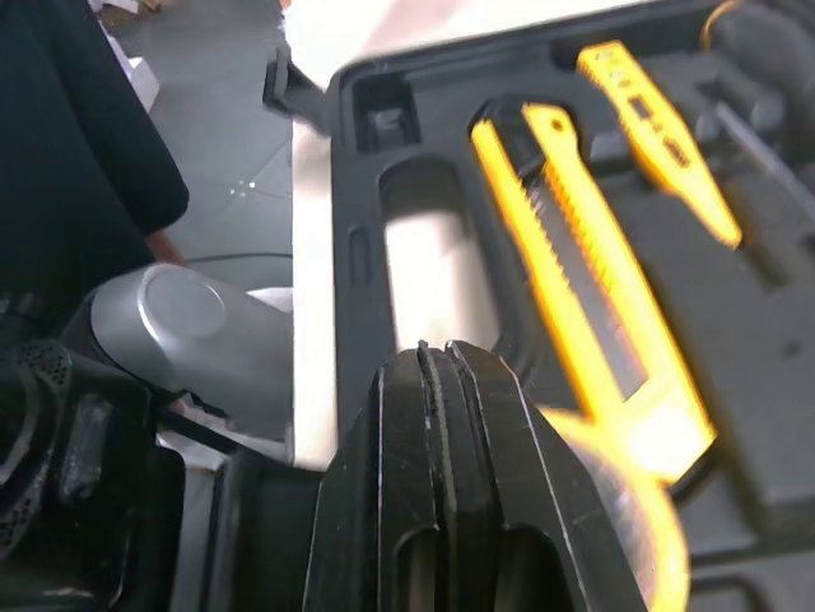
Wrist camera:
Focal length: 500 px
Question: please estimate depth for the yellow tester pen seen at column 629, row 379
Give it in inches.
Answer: 4.5 inches

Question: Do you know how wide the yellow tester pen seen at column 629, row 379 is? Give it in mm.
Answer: 27 millimeters

